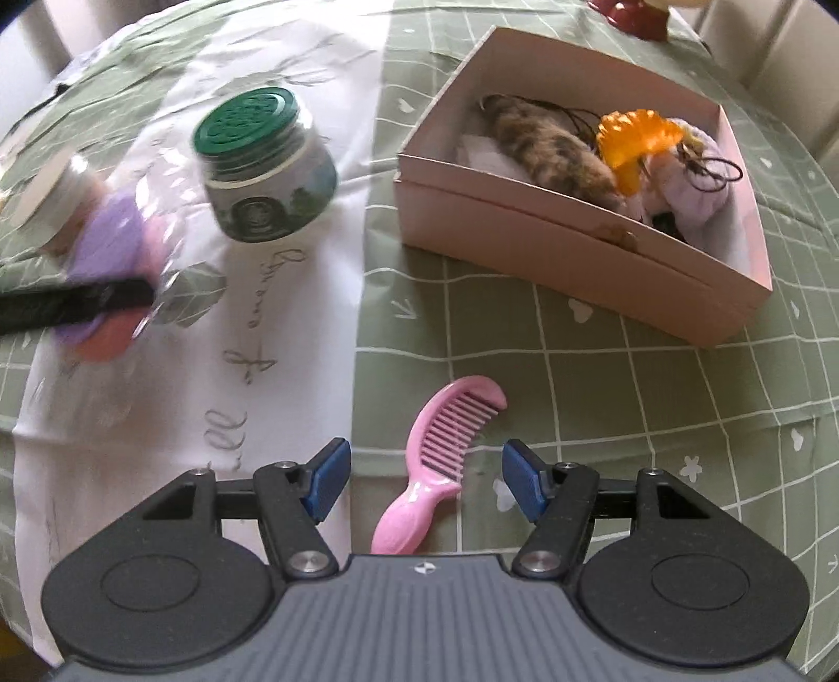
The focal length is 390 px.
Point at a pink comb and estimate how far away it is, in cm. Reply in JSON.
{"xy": [438, 462], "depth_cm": 17.5}
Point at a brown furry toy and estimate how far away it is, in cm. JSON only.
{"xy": [551, 147], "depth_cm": 20.0}
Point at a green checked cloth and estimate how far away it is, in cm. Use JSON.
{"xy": [629, 419], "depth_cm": 17.8}
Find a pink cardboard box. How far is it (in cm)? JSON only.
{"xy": [551, 246], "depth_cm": 17.6}
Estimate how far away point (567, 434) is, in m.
0.18
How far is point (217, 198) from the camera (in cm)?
18.2
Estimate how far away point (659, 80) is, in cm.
20.3
